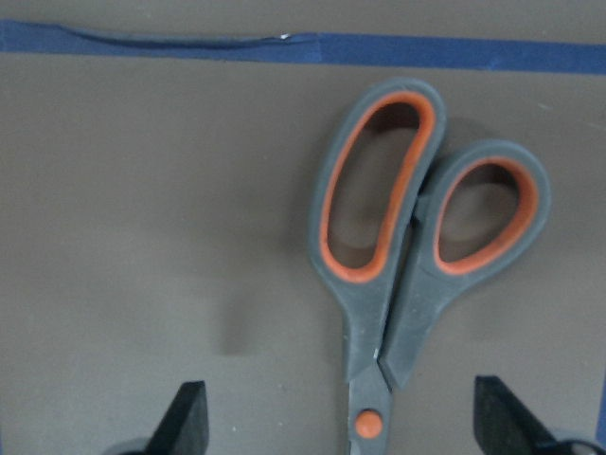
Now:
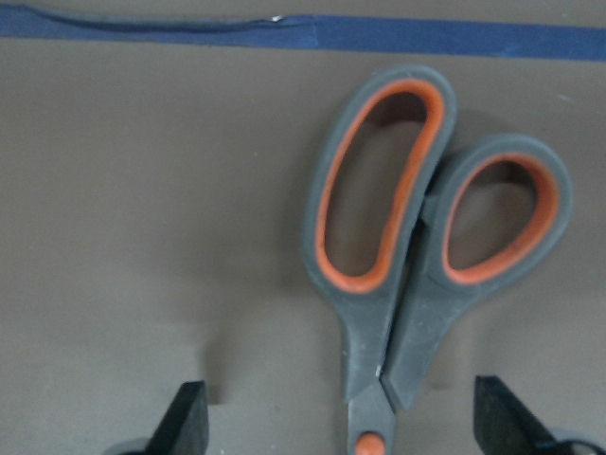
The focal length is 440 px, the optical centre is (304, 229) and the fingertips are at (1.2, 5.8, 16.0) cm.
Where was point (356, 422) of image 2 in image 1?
[356, 400]
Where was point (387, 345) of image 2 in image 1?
[384, 330]
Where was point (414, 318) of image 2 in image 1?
[408, 306]
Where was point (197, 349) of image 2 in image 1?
[210, 326]
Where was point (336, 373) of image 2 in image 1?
[338, 356]
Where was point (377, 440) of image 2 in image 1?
[375, 416]
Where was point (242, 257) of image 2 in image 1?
[253, 249]
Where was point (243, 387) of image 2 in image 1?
[252, 368]
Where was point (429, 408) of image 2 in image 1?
[423, 387]
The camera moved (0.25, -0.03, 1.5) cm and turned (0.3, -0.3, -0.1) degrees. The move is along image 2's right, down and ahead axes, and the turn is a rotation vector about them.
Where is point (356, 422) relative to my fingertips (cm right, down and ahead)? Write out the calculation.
In image 1: (356, 400)
Lens distortion: small
Without the rotation = (356, 400) rotated by (-0.3, 0.3, 0.1) degrees = (358, 403)
Parallax in y = 403 - 422 = -19 px
Pixels from centre = 403 - 229 = 174 px
Depth = (focal length * move down - pixels from centre * move ahead) / parallax = (440 * (-0.03) - 174 * 1.5) / (-19) = (-13.2 - 261) / (-19) = -274.2 / (-19) = 14.4 cm
Right of the camera = (x - centre x) * depth / focal length = (356 - 304) * 14.4 / 440 = 1.7 cm
Down from the camera = (y - centre y) * depth / focal length = (422 - 229) * 14.4 / 440 = 6.3 cm
From the fingertips = (right, down, depth) - fingertips = (1.7, 6.3, 14.4) - (1.2, 5.8, 16.0) = (0.5, 0.5, -1.6) cm
Would closing now pinch that exact spot? yes
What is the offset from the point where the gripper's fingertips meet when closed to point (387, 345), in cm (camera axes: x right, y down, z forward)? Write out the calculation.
In image 1: (384, 330)
Lens distortion: small
Without the rotation = (384, 330) rotated by (-0.3, 0.3, 0.1) degrees = (386, 333)
Parallax in y = 333 - 345 = -12 px
Pixels from centre = 333 - 229 = 104 px
Depth = (focal length * move down - pixels from centre * move ahead) / parallax = (440 * (-0.03) - 104 * 1.5) / (-12) = (-13.2 - 156) / (-12) = -169.2 / (-12) = 14.1 cm
Right of the camera = (x - centre x) * depth / focal length = (387 - 304) * 14.1 / 440 = 2.7 cm
Down from the camera = (y - centre y) * depth / focal length = (345 - 229) * 14.1 / 440 = 3.7 cm
From the fingertips = (right, down, depth) - fingertips = (2.7, 3.7, 14.1) - (1.2, 5.8, 16.0) = (1.5, -2.1, -1.9) cm
Would closing now pinch that exact spot? no
